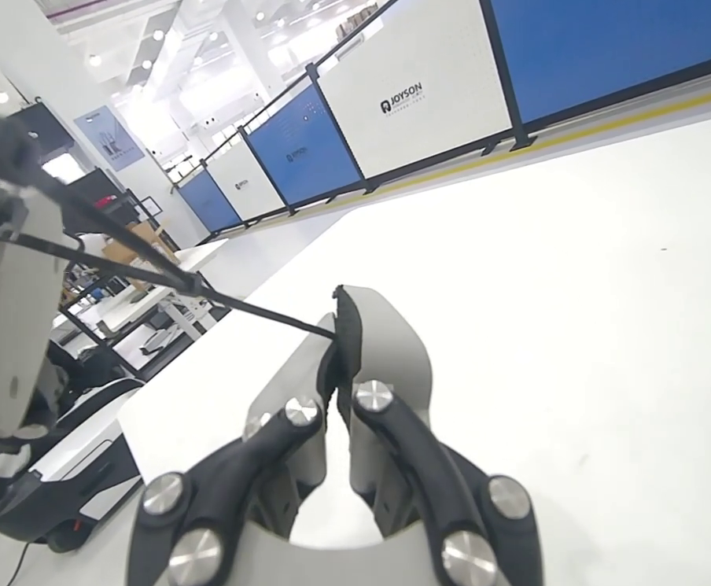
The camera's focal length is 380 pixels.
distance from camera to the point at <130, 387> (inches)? Approx. 62.6 in
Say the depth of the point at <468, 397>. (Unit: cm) Approx. 23.5 cm
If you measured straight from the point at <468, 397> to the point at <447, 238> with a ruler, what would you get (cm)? Approx. 24.6 cm
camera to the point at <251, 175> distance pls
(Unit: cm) Approx. 416.7 cm
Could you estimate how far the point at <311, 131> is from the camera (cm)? Approx. 328.6 cm
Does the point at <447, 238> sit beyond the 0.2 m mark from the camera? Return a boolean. True
